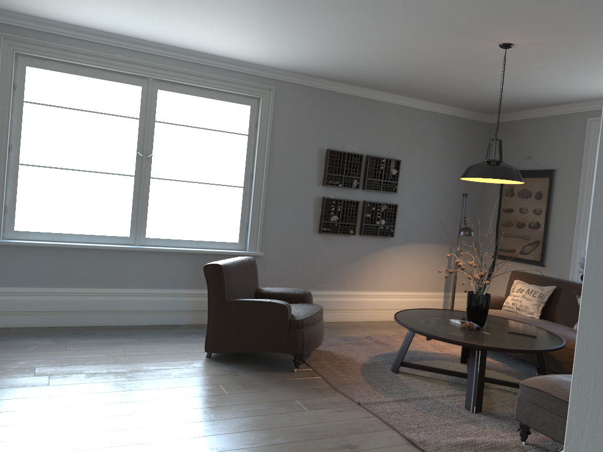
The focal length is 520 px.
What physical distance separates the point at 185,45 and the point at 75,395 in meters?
3.27

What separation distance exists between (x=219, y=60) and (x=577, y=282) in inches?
165

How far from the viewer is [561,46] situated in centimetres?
404

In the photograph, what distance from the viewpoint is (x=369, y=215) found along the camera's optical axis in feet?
20.3

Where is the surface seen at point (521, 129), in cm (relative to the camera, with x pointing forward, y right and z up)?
(654, 276, 117)

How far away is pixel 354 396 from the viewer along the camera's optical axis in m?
3.70

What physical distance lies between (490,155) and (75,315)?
17.7ft

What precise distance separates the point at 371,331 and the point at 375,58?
290 centimetres

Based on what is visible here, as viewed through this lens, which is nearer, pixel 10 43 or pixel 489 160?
pixel 489 160

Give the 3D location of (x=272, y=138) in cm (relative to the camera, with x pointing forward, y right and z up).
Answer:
(565, -32, 92)

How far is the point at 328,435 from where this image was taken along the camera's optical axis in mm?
3075

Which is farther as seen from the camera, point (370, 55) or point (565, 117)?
point (565, 117)

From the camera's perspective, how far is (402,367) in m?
4.51

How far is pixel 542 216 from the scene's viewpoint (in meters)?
6.12

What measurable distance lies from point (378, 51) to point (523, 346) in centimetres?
270

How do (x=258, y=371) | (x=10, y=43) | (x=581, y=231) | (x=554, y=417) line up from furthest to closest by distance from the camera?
(x=581, y=231)
(x=10, y=43)
(x=258, y=371)
(x=554, y=417)

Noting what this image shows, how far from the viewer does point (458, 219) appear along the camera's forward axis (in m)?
6.88

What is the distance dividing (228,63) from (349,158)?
1706 mm

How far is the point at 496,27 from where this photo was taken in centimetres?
377

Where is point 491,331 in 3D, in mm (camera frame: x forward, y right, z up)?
(4076, 1487, -852)

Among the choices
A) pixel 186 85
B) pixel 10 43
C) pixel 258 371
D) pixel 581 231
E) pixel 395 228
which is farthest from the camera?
pixel 395 228

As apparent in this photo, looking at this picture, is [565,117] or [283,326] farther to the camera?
[565,117]

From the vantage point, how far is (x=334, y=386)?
388 cm
